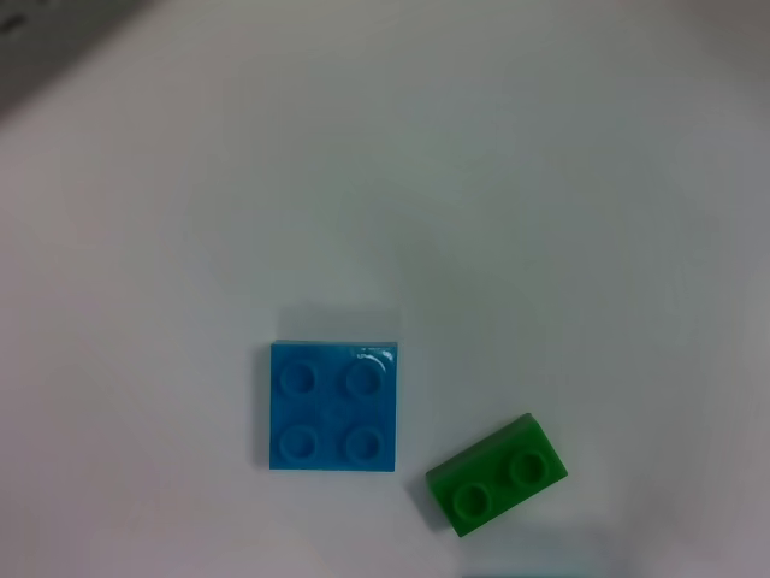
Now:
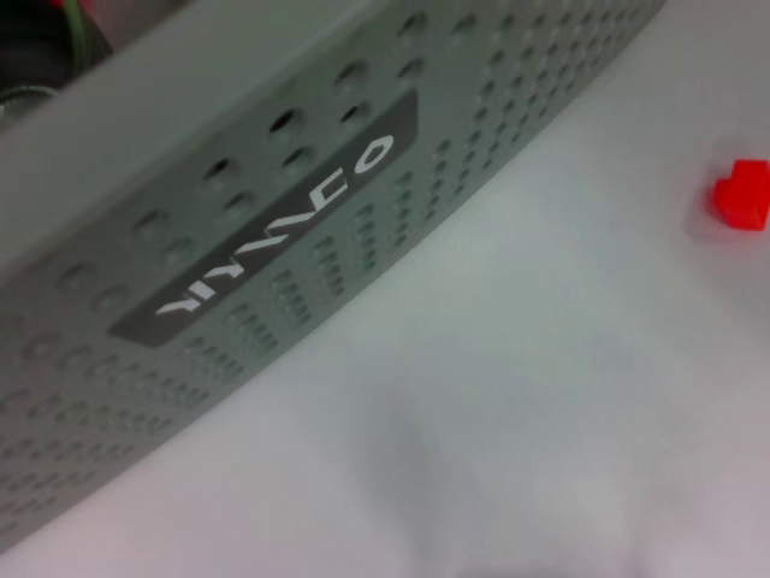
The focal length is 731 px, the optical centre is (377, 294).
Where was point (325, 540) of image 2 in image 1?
[134, 273]
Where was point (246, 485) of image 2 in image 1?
[45, 214]
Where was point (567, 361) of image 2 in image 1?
[410, 82]
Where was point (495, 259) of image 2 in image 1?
out of view
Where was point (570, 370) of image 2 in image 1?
[414, 92]
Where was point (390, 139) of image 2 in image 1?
out of view
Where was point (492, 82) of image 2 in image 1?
out of view
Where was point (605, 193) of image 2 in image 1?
out of view
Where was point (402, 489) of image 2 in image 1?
[218, 222]
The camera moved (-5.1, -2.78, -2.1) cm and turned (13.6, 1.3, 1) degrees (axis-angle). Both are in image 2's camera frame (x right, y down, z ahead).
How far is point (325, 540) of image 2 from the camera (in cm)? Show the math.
Same point in image 1: (134, 273)
Lens distortion: small
Corrected for the turn = (134, 273) rotated by (-13.6, -1.3, -1) degrees = (111, 454)
Disparity in x = 111 - 325 = -214 px
Pixels from centre = 111 - 377 = -266 px
Depth = (focal length * move right - pixels from centre * move ahead) / disparity = (731 * (-5.1) - (-266) * (-2.1)) / (-214) = (-3728.1 - 558.6) / (-214) = -4286.7 / (-214) = 20.0 cm
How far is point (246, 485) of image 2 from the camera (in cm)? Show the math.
Same point in image 1: (45, 214)
Lens distortion: small
Corrected for the turn = (45, 214) rotated by (-13.6, -1.3, -1) degrees = (24, 394)
Disparity in x = 24 - 246 = -222 px
Pixels from centre = 24 - 377 = -353 px
Depth = (focal length * move right - pixels from centre * move ahead) / disparity = (731 * (-5.1) - (-353) * (-2.1)) / (-222) = (-3728.1 - 741.3) / (-222) = -4469.4 / (-222) = 20.1 cm
